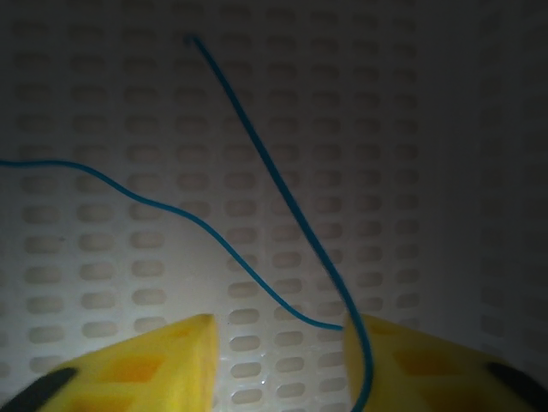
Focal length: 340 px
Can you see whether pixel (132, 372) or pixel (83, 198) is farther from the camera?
pixel (83, 198)
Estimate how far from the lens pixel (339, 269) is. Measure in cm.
12.1
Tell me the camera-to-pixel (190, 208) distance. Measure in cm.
11.0
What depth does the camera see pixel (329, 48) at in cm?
11.6
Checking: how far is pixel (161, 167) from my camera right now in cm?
10.8
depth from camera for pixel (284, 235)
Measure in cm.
11.7
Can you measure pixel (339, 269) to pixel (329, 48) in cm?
7.8
